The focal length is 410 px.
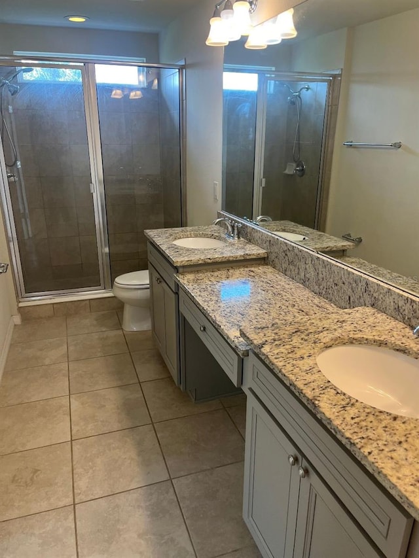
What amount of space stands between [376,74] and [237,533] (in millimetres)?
1794

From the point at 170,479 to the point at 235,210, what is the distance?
1.65 m

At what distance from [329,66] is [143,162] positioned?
8.96ft

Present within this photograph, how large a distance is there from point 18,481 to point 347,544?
1.54 m

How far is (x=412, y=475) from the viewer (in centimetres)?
77

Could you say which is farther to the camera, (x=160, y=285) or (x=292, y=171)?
(x=160, y=285)

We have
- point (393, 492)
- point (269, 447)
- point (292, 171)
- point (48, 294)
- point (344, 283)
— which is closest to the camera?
point (393, 492)

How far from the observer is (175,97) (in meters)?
3.57

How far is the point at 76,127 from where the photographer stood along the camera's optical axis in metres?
3.77

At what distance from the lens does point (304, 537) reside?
1.13 meters

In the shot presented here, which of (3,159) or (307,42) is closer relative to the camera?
(307,42)

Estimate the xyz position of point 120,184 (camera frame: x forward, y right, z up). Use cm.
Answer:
(400, -86, 91)

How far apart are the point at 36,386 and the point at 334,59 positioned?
241cm

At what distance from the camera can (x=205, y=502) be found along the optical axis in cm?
179

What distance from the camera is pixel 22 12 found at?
3.32 meters

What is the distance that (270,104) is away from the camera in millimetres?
2180

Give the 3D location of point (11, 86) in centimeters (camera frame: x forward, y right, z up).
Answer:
(354, -170, 165)

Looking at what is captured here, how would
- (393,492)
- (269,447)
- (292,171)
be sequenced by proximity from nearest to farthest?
(393,492), (269,447), (292,171)

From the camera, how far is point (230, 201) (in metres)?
2.77

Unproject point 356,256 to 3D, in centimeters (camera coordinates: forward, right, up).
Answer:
(162, 58, 9)

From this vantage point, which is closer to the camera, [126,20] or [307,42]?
[307,42]

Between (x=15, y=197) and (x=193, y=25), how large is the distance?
2083mm

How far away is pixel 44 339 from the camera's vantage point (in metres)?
3.19
